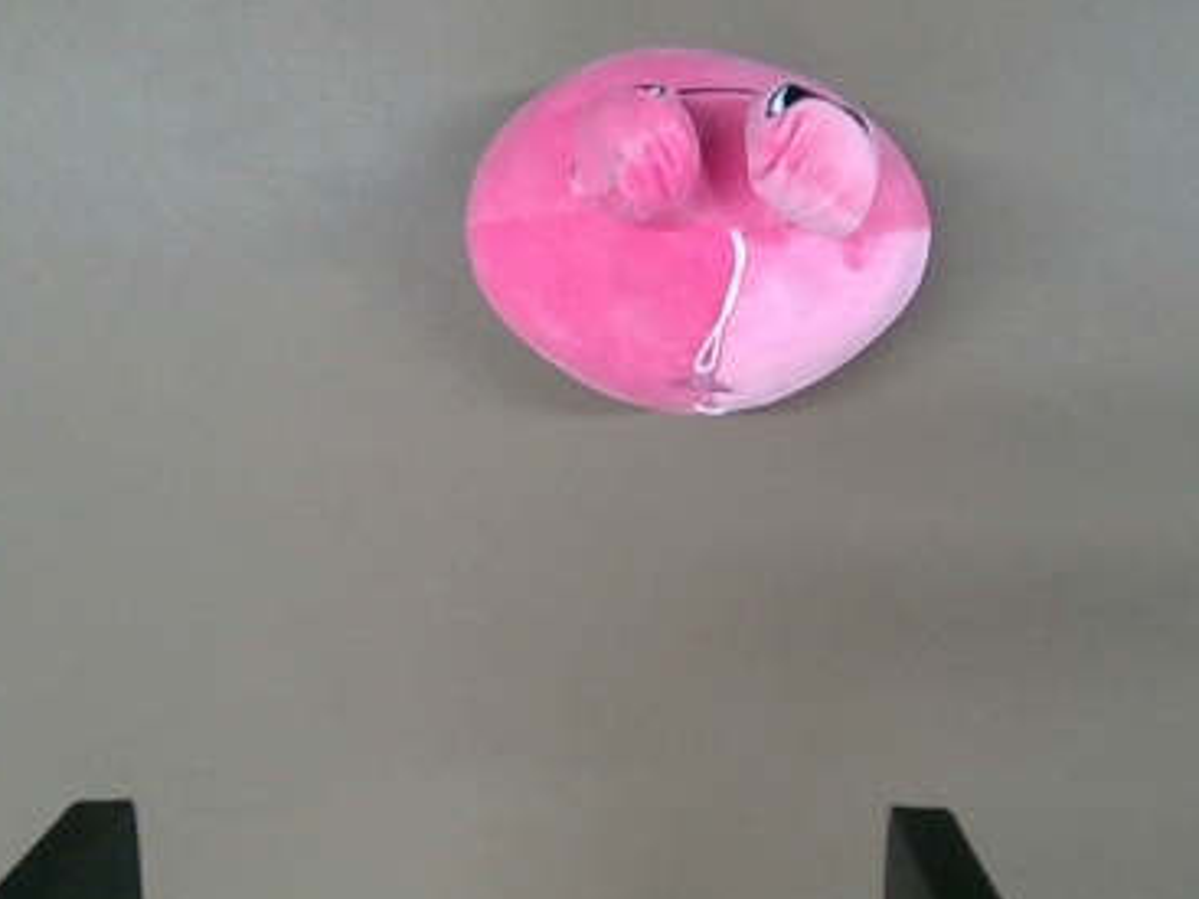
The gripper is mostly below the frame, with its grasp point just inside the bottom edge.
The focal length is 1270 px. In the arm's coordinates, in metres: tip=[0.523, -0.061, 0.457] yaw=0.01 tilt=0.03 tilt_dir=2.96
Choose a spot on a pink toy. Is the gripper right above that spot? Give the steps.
Pink toy: pixel (694, 227)
Spot straight below the gripper: (600, 453)
Error right in the picture ~ 0.040 m
Error up in the picture ~ 0.101 m
Picture right, in the arm's axes = (cos(yaw), sin(yaw)) = (cos(0.01), sin(0.01)) = (1.000, 0.010)
Picture up, in the arm's axes = (-sin(yaw), cos(yaw)) = (-0.010, 1.000)
Move = error right * picture right + error up * picture up = 0.040 * (1.000, 0.010) + 0.101 * (-0.010, 1.000) = (0.039, 0.101) m
Goal = tip + move = (0.523, -0.061) + (0.039, 0.101) = (0.562, 0.040) m
Distance to move = sqrt(0.039**2 + 0.101**2) = 0.108 m
Lined up (within 0.02 m)? 0.108 >= 0.02, so no
